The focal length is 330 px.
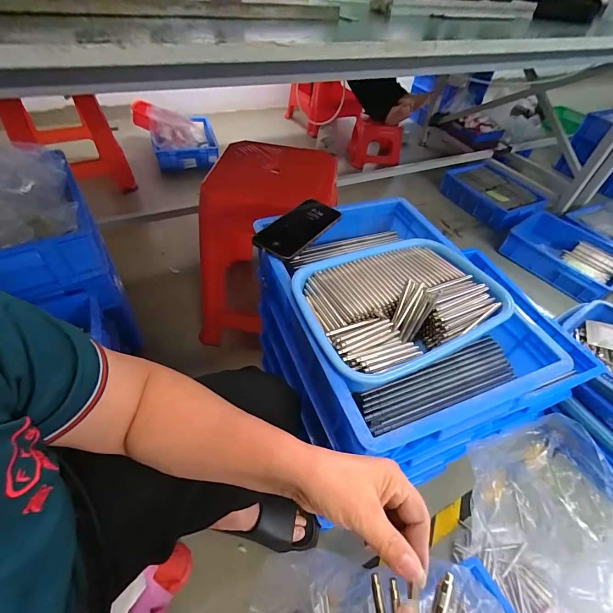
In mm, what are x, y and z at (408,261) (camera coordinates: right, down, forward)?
(163, -73, 532)

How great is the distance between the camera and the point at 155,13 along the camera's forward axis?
46.7cm

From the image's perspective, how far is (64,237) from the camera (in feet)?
2.046

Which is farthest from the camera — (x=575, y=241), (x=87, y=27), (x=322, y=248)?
(x=575, y=241)

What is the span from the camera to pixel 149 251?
45.79 inches

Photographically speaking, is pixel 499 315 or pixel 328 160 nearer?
pixel 499 315

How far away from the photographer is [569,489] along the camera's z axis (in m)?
0.764

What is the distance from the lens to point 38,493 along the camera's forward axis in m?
0.219

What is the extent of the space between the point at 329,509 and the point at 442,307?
0.310 meters

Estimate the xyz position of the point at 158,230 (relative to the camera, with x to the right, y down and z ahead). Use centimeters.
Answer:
(-53.0, -27.4, 119.0)

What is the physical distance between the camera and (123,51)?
0.358 m

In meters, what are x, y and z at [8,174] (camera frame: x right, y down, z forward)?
(-0.615, -0.272, 0.683)

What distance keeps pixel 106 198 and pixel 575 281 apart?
1.878 m

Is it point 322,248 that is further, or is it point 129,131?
point 129,131

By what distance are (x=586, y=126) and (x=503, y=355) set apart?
2.098 metres

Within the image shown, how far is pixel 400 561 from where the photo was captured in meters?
0.248

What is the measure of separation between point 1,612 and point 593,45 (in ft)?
4.133

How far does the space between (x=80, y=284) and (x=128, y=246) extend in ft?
1.746

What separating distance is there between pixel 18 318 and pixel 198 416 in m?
0.162

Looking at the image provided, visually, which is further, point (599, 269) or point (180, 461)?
point (599, 269)

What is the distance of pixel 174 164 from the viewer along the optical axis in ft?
4.898

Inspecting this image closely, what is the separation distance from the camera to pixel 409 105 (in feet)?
5.096

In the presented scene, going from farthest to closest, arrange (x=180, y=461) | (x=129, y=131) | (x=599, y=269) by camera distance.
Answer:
(x=129, y=131)
(x=599, y=269)
(x=180, y=461)
